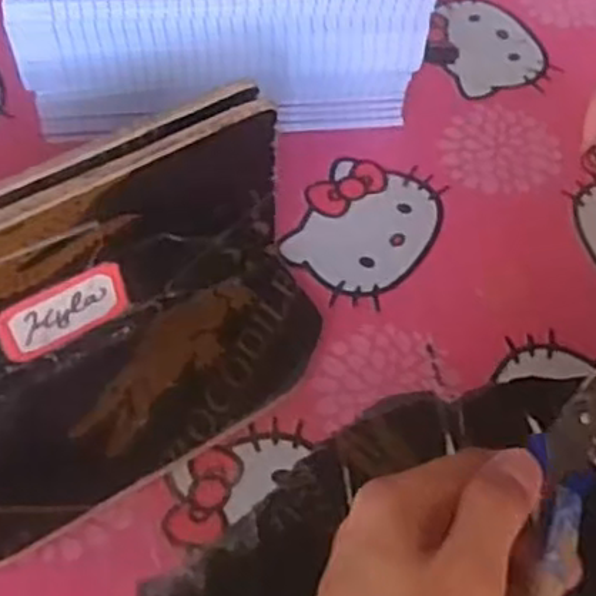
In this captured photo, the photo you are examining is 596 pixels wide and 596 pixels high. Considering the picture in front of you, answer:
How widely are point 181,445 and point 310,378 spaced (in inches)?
2.63

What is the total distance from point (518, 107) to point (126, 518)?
12.34 inches

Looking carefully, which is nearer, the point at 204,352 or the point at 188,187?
the point at 188,187

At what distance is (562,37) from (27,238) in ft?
1.209

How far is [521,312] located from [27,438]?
0.240m

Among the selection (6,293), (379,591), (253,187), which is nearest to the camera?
(379,591)

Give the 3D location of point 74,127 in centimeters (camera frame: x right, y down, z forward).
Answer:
(-11.7, -9.0, 47.5)

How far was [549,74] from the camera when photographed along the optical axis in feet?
1.754

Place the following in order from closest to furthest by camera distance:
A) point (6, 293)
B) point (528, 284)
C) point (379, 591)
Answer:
point (379, 591) < point (6, 293) < point (528, 284)

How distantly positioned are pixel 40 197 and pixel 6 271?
0.034 meters

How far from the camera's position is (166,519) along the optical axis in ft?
1.319

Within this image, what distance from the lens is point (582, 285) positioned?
46.3cm

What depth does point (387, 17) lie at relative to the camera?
0.427m

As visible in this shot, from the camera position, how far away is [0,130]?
510 mm

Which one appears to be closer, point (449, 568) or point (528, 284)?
point (449, 568)

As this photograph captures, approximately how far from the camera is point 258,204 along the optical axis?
1.364ft

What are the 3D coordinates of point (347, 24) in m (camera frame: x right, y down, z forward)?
(0.024, -0.132, 0.430)

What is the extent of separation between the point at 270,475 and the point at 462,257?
5.95 inches

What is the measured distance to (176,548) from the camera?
1.305ft

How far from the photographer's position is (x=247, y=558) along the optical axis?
0.398m

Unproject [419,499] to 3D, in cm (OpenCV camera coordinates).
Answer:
(4.2, 6.8, 31.9)

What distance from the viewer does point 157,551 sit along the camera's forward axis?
396mm

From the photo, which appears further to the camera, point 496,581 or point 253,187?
point 253,187
